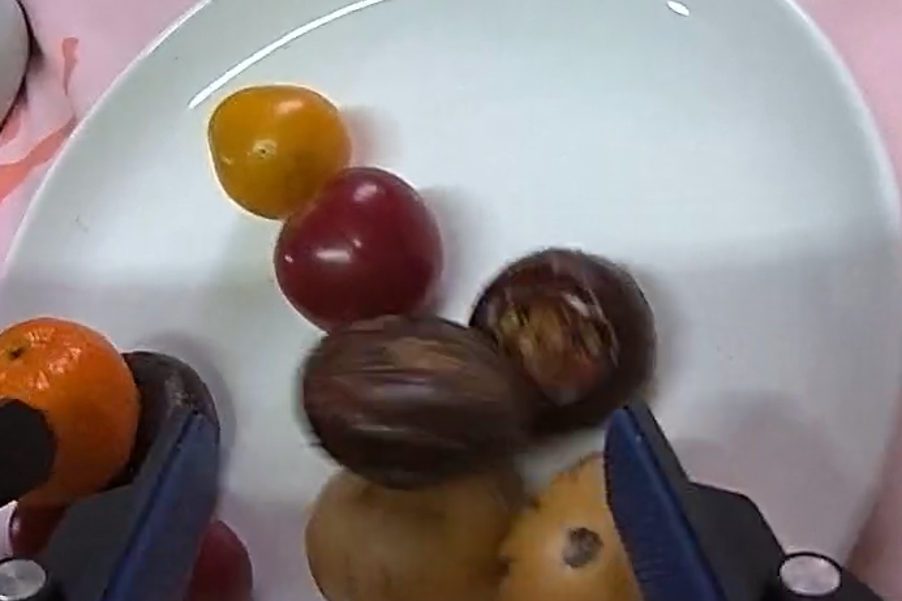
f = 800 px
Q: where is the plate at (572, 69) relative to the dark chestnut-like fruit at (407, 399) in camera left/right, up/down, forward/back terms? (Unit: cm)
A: 4.4 cm right, 7.3 cm up and 7.4 cm forward.
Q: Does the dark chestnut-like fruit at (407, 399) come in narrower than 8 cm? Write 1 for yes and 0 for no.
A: 1
